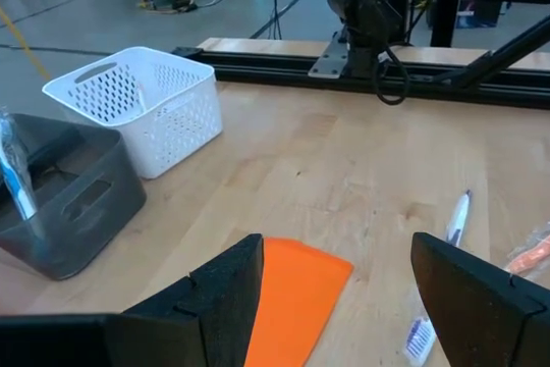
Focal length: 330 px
With respect to the gripper, is the toothbrush @ (421, 337) located on the left or on the right? Tell me briefly.
Right, judging by the image.
What planar nudge makes the fingers point straight at the orange sheet @ (306, 274)? In centimeters, please. Answer in a sentence.
Correction is 1.0 centimeters to the left and 11.2 centimeters down.
Is the dark grey bin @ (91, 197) leftward or rightward of the gripper? Answer in a sentence.
I'm going with left.
Forward gap along the gripper's pointing direction between gripper tips and the dark grey bin? In centimeters, please. Tell me briefly.
The dark grey bin: 17.8 centimeters.
Tell me the distance between the camera and the toothbrush @ (421, 337). In centimeters, please. Tell me briefly.
23.8 centimeters.
gripper cam: up or down to line up with the toothbrush @ (421, 337)? Tell me briefly.
Down in the wrist-cam view.
